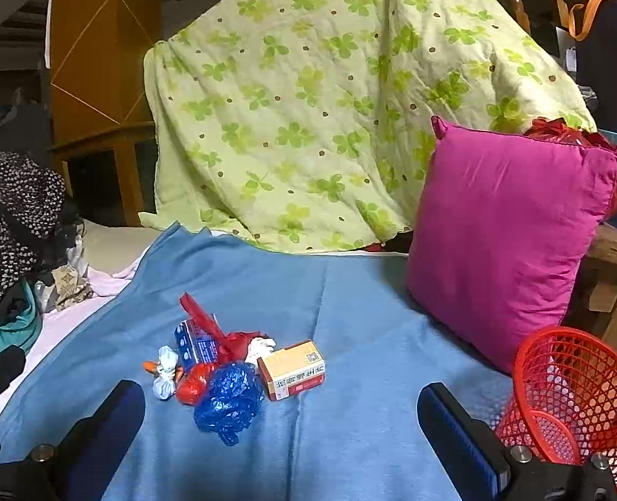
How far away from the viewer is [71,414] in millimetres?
362

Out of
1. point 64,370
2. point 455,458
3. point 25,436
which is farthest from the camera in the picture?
point 64,370

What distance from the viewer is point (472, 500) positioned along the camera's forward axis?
0.061 meters

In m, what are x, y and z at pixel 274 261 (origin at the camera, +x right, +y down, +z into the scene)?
(-0.092, 0.029, 0.876)

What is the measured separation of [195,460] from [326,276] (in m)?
0.533

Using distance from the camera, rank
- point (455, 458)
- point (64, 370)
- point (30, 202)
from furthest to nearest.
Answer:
1. point (30, 202)
2. point (64, 370)
3. point (455, 458)

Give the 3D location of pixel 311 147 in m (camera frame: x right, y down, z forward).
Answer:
(0.014, -0.357, 1.104)

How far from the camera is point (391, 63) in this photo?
83.2 centimetres

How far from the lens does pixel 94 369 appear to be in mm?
462

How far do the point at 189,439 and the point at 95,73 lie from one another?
4.083 ft

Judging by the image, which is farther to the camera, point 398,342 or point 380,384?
point 398,342

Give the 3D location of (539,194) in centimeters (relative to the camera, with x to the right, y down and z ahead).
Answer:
(31.3, -8.5, 36.0)

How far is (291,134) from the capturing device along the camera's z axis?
43.40 inches

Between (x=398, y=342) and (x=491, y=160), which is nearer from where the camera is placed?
(x=491, y=160)

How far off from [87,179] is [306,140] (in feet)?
2.799

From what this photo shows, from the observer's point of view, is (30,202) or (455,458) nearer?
(455,458)

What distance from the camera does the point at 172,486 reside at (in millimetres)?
286

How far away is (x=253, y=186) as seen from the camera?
1058mm

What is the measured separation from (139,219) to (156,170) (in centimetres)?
23.5

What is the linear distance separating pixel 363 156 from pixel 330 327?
689mm

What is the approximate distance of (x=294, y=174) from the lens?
1105mm

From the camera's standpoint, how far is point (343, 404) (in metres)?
0.410

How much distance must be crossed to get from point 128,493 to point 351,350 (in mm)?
393
